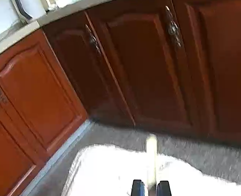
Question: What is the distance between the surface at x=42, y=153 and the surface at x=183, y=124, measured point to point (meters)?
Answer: 0.83 m

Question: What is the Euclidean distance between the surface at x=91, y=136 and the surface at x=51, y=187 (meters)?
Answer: 0.42 m

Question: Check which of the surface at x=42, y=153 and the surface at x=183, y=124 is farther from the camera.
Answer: the surface at x=42, y=153

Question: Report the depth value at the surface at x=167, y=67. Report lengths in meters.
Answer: 0.88 m

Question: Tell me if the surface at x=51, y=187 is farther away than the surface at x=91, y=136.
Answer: no

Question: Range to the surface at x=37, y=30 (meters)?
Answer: 1.17 m

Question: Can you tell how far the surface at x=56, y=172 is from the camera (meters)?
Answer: 1.30 m

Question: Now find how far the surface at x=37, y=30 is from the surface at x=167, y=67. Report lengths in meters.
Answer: 0.77 m

